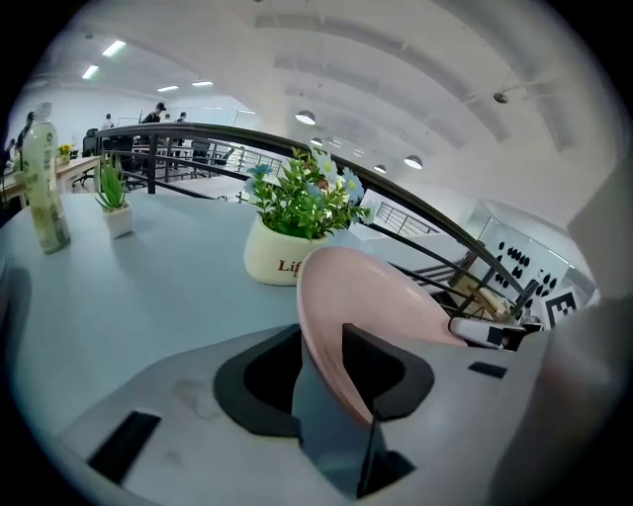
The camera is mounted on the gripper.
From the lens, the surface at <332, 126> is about 479.4 cm away.
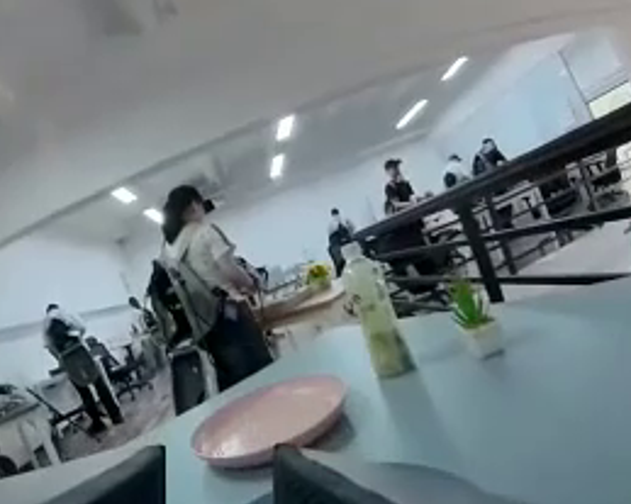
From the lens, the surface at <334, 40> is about 300.5 cm away.
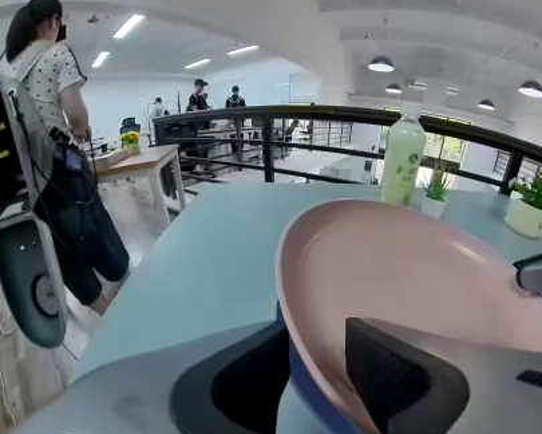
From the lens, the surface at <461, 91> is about 376.1 cm away.
